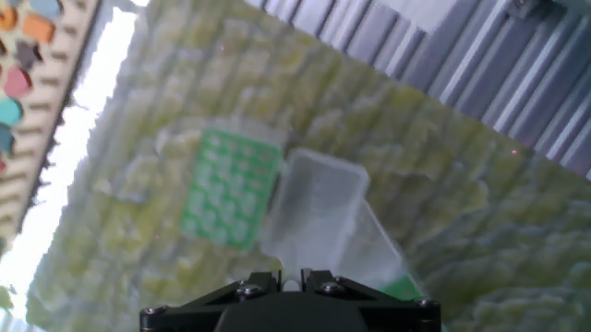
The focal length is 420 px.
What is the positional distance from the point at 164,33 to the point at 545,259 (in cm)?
60.0

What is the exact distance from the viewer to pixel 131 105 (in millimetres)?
580

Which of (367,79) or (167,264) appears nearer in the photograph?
(367,79)

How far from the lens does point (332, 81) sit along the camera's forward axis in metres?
0.550

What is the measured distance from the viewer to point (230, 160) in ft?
1.457

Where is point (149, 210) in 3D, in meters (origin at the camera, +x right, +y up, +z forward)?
(-0.218, -0.071, 0.612)

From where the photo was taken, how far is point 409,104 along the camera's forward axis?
0.548 metres

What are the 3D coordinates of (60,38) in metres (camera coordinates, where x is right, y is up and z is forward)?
(-0.316, 0.164, 0.557)

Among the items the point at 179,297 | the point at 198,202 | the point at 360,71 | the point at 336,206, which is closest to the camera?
the point at 198,202

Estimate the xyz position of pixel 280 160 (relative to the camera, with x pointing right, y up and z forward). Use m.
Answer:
(-0.019, 0.001, 0.446)

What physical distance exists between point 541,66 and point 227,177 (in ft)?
1.359

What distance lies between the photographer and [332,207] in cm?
50.0

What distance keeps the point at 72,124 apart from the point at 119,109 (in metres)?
0.074

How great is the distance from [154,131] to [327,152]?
0.243 metres

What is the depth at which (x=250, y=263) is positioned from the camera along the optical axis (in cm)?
61.7

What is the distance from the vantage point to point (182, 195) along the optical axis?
60.3 cm

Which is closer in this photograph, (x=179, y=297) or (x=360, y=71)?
(x=360, y=71)

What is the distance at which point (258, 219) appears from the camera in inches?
18.12

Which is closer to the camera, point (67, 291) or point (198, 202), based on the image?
point (198, 202)

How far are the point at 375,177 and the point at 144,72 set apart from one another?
34.6 centimetres

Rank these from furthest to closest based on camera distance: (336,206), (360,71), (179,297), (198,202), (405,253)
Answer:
(179,297)
(405,253)
(360,71)
(336,206)
(198,202)

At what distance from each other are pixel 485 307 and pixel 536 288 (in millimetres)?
75

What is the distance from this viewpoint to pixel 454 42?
53.0 cm
